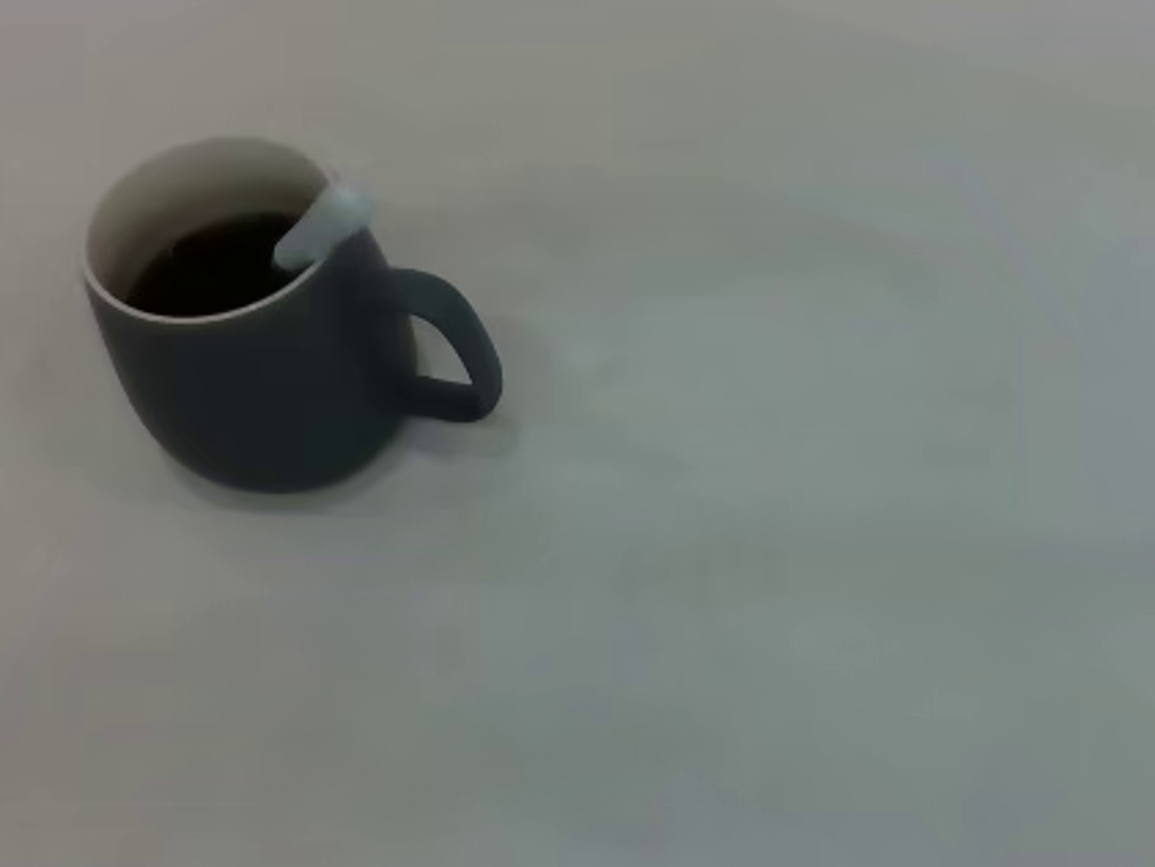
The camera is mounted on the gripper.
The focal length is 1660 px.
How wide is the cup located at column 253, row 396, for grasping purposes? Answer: about 0.094 m
